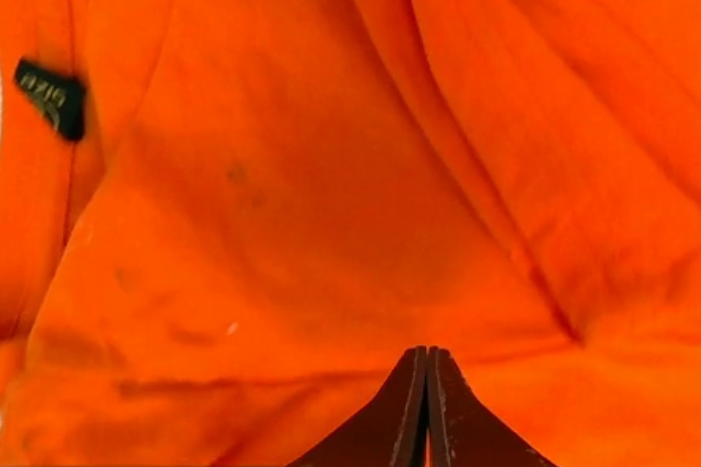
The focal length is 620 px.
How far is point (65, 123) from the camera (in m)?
0.16
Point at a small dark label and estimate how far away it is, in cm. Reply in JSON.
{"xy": [59, 95], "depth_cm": 16.2}
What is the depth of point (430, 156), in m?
0.17
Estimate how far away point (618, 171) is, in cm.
15.8
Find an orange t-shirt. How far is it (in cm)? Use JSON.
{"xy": [603, 150], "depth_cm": 15.7}
